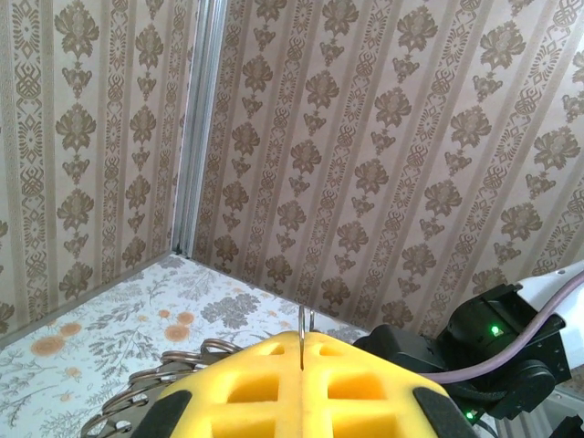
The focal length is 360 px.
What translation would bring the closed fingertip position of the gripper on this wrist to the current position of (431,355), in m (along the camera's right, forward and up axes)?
(0.109, 0.194, -0.076)

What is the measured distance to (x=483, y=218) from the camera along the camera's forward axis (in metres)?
0.662

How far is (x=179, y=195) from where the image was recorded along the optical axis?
2.754 ft

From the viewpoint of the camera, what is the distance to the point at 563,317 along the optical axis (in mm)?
269

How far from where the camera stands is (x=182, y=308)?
0.657 metres

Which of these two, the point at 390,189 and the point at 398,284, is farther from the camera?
the point at 398,284

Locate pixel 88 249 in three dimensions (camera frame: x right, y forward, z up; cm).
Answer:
(-37.1, 63.5, -5.4)

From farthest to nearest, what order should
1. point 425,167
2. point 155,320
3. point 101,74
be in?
point 425,167, point 155,320, point 101,74

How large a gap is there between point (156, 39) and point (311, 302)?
62.0 cm

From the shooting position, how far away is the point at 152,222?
0.784 m

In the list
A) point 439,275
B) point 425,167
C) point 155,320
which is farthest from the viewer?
point 439,275

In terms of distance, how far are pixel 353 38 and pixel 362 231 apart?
1.217ft

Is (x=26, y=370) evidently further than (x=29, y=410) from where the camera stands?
Yes

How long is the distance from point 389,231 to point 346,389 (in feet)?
2.225

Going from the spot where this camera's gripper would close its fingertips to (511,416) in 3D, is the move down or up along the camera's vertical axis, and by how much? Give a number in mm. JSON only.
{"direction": "down", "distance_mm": 123}

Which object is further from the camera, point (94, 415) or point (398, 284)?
point (398, 284)

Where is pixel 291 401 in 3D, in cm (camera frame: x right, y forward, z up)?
(-0.1, 6.1, -3.1)

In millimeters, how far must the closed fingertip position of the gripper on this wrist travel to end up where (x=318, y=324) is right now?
639

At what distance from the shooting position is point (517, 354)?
264 millimetres

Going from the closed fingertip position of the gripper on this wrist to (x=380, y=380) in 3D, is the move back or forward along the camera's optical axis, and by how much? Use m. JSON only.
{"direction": "back", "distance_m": 0.026}

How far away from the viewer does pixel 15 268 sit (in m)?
0.514

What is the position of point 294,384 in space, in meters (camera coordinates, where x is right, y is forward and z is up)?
(0.000, 0.066, -0.031)

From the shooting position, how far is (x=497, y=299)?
311 millimetres

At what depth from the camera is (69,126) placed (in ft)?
1.715

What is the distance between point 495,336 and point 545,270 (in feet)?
1.549

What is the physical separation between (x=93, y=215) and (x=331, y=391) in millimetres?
660
